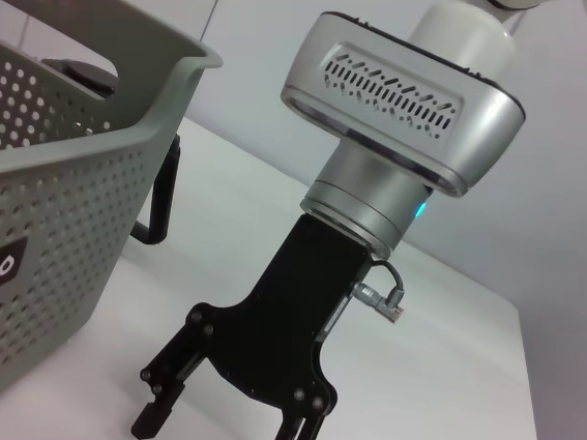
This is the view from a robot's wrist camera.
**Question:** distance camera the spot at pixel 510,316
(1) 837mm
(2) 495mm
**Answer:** 1

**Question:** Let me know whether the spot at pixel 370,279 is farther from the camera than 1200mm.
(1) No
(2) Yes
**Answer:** 1

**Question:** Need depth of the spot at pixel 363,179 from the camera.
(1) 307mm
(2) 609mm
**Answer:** 1

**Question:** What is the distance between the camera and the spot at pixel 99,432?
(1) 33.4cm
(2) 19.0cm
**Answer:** 1

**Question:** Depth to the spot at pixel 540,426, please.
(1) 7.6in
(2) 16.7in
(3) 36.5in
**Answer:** 3

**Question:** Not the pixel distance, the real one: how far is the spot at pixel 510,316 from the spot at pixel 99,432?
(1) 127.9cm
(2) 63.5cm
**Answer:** 2

